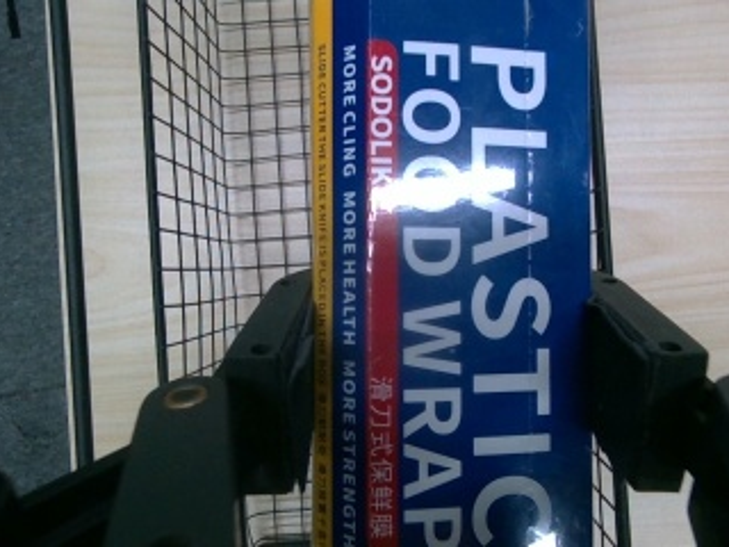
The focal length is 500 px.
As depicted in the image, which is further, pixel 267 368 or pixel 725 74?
pixel 725 74

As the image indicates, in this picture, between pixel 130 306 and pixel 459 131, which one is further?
pixel 130 306

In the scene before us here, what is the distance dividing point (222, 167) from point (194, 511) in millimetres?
210

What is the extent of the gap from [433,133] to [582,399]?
51mm

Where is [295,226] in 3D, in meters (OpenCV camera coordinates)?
(-0.033, -0.022, 0.240)

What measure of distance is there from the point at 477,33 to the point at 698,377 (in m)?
0.06

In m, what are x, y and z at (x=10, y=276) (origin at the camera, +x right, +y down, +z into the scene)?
(-0.655, 0.006, 0.955)

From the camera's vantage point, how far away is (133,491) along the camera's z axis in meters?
0.05

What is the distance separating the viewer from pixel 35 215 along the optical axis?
946 millimetres

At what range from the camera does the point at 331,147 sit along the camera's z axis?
0.08m

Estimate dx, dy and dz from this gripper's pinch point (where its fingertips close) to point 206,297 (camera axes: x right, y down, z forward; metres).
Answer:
(-0.092, 0.004, 0.129)

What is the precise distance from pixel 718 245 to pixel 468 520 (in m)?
0.22

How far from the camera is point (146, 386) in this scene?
248 mm

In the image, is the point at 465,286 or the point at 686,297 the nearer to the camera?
the point at 465,286

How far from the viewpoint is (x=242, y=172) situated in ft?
0.79

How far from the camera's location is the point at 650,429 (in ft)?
0.22

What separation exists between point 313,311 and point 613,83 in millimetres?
218

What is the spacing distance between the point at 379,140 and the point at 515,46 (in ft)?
0.09

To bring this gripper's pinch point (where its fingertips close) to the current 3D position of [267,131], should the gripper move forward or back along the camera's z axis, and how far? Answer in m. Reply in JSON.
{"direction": "forward", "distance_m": 0.127}

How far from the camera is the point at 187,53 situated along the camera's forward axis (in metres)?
0.24

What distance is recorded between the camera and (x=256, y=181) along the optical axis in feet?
0.79

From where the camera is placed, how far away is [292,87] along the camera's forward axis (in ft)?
0.79

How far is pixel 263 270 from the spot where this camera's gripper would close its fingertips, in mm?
144

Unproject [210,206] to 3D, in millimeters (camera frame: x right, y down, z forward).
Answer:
(-73, -32, 242)

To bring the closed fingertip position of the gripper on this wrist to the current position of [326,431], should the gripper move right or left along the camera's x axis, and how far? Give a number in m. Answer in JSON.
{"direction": "left", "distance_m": 0.023}
